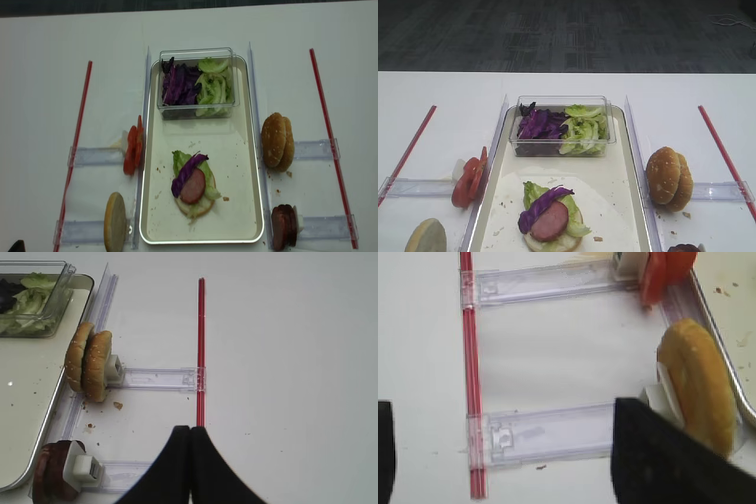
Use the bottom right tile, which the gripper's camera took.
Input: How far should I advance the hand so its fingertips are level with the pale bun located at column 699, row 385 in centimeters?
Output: about 12.8cm
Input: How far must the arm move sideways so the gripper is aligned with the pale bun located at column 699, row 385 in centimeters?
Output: right: 11.1cm
